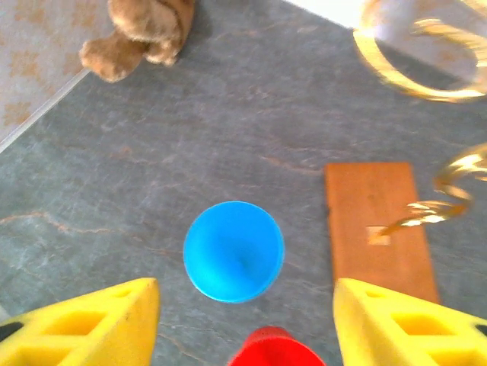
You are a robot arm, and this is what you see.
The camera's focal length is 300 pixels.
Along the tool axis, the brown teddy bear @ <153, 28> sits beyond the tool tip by 395 millimetres.
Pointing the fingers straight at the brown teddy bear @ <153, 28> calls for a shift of 131 millimetres to the left and 83 millimetres up.
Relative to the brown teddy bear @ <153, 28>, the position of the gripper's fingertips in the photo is lower.
